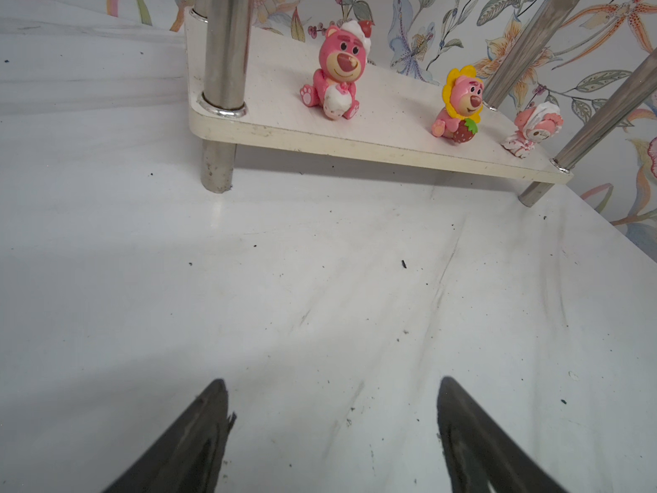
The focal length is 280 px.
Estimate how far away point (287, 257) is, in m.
0.213
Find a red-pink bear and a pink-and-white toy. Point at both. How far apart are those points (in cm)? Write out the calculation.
Red-pink bear: pixel (348, 44), depth: about 20.8 cm
Pink-and-white toy: pixel (537, 122), depth: about 32.5 cm
Difference in the image plane: about 22.5 cm
Depth difference = 32.5 - 20.8 = 11.7 cm
Straight-line distance = sqrt(difference in the image plane^2 + depth difference^2) = sqrt(22.5^2 + 11.7^2) = 25.4 cm
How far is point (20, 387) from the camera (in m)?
0.118
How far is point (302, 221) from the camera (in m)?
0.242
